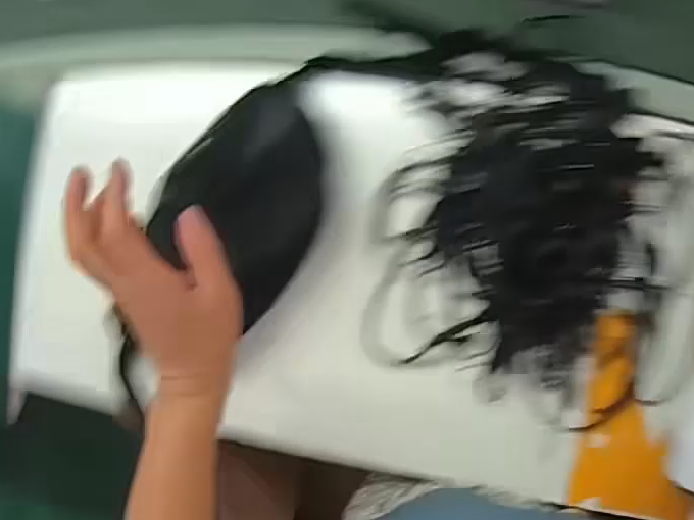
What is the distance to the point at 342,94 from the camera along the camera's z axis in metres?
0.58

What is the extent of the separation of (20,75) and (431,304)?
60.0cm

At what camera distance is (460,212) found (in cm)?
53.5

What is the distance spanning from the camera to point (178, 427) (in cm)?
35.3

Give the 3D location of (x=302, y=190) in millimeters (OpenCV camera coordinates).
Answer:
(-40, -63, 558)

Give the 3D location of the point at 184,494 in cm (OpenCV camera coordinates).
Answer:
(-10.0, 13.6, 34.9)

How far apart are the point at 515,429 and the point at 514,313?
100mm

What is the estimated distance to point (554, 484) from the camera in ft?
1.65

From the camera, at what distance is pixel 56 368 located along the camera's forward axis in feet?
2.11

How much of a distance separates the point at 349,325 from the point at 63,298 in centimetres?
32.6

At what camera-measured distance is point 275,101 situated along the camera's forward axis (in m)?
0.56

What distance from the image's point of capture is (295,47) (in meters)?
0.58

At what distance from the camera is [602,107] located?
1.702ft

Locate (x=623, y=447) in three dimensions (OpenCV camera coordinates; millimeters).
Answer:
(242, 158, 493)

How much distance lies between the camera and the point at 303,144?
21.97 inches
